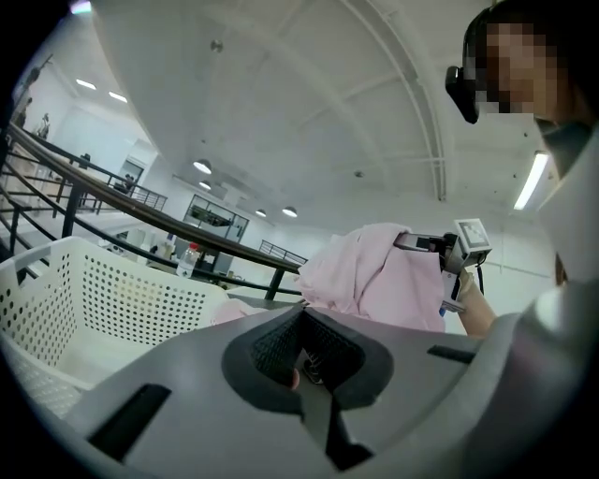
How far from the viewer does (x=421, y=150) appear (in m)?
2.04

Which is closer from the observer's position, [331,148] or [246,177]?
[331,148]

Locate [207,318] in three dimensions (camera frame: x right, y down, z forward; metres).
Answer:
(-0.221, 0.191, 0.272)

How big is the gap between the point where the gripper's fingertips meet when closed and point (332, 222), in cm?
502.3

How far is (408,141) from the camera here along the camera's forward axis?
2038mm

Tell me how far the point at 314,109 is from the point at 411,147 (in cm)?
204.9

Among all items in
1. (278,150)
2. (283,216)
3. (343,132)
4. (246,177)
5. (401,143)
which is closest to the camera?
(401,143)

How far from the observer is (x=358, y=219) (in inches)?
167.54

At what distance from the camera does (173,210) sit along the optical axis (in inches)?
214.31

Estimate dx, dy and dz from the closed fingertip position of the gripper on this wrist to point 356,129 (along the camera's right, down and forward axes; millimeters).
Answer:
(1092, -2235, 2234)

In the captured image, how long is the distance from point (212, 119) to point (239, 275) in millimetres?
7820

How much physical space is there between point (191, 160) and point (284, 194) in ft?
14.10

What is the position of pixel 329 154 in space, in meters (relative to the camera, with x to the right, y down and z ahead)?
(0.722, -2.103, 3.256)

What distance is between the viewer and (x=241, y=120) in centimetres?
279.3

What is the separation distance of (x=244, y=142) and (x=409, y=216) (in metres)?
5.01

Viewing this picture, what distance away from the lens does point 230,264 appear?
8.32 metres

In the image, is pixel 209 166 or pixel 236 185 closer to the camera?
pixel 209 166

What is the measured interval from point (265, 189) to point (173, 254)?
5984 mm

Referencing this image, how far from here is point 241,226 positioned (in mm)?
7013

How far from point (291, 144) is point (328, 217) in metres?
2.78

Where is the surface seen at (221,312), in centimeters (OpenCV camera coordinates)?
(-16.6, 15.6, 25.2)

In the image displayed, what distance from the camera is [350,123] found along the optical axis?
7.460 feet

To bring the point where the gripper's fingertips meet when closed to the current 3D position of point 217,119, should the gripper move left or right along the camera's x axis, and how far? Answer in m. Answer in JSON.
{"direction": "left", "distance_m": 2.213}

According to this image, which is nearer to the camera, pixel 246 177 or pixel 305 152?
pixel 305 152

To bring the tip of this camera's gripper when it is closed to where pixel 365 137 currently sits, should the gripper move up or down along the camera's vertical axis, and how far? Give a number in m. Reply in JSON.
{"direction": "up", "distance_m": 2.127}

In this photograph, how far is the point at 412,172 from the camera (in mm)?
2635

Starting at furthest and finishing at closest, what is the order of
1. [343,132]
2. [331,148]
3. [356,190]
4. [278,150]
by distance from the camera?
[356,190], [278,150], [331,148], [343,132]
